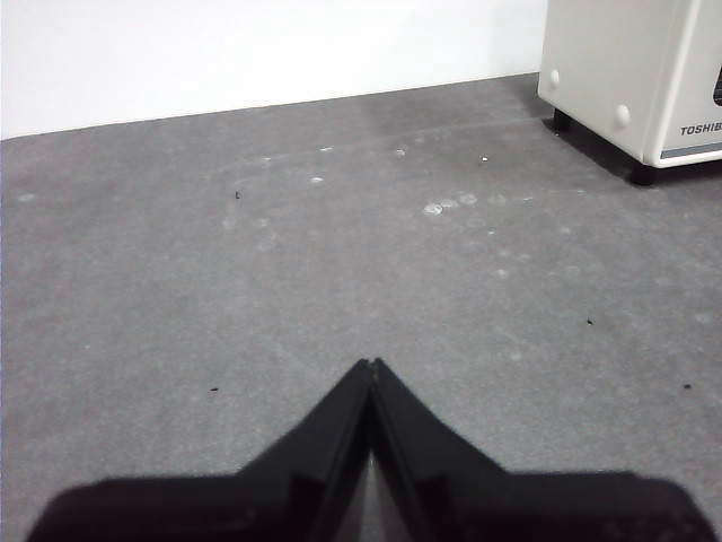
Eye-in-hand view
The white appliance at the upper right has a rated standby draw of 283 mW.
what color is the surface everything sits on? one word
Grey

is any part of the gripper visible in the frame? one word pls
Yes

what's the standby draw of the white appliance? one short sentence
Its standby draw is 283 mW.

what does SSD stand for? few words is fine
Solid-state drive

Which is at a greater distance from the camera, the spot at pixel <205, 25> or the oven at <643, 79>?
The spot at pixel <205, 25>.

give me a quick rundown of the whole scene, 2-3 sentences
A mostly empty dark grey surface with scattered light scuffs and small dark specks, with a plain white background behind it. A white Toshiba appliance on short black feet is partly visible at the upper right. Dark gripper fingers come in from the bottom edge.

